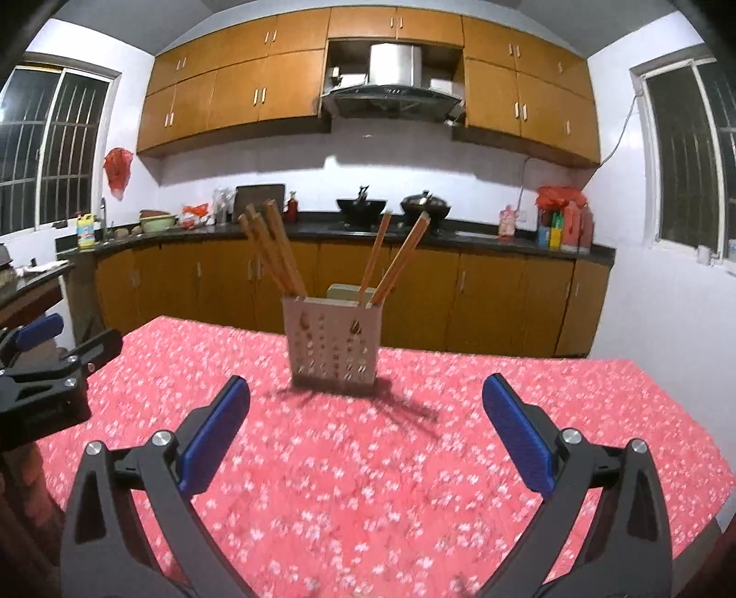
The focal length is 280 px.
1. need distance the pale perforated utensil holder at (332, 345) to the spot at pixel (431, 299)
They're about 1.24 metres apart.
2. Is the pale perforated utensil holder at (332, 345) nearer to the camera than the red flowered tablecloth at (368, 459), or the other way round?
Looks like the red flowered tablecloth.
3. In this picture, how far from the camera is the spot at pixel (330, 486)?
Approximately 0.24 metres.
4. Quick sanity check: the spot at pixel (482, 130) more than 3.4 metres out from the camera? Reply YES or NO.
NO
5. Tell me the distance between the red flowered tablecloth at (368, 459) and the spot at pixel (346, 158).
Somewhere around 2.01 metres.
6. which is nearer, the spot at pixel (346, 158) or the spot at pixel (431, 299)
Going with the spot at pixel (431, 299).
